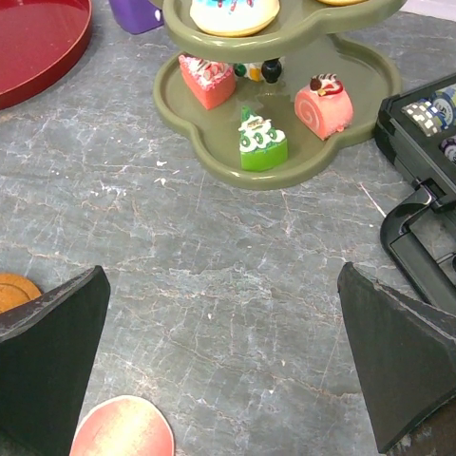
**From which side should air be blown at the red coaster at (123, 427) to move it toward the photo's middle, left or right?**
Left.

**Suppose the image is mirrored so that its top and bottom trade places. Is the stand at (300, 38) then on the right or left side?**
Right.

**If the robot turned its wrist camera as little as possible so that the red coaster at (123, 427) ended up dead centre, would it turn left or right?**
Left.

